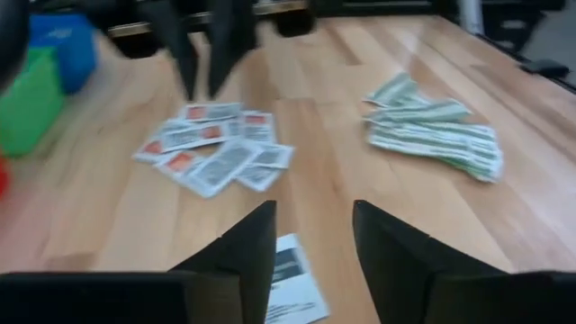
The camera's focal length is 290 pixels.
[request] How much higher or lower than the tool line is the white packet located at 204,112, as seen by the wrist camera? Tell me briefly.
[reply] Nudge it 0.2 cm up.
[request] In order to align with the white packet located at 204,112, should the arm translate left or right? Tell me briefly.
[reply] Left, as far as I can tell.
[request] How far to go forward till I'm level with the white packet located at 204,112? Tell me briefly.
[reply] 21.3 cm from the fingertips.
